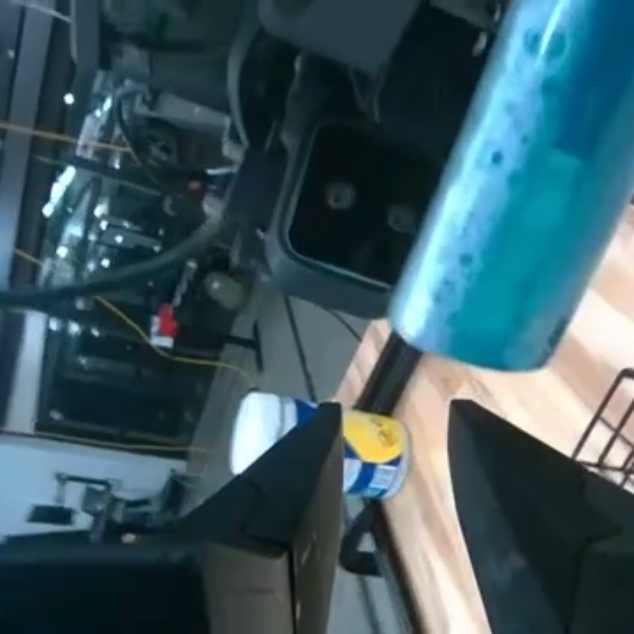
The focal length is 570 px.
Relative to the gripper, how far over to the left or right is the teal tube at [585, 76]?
Roughly 1.8 centimetres right for the teal tube at [585, 76].

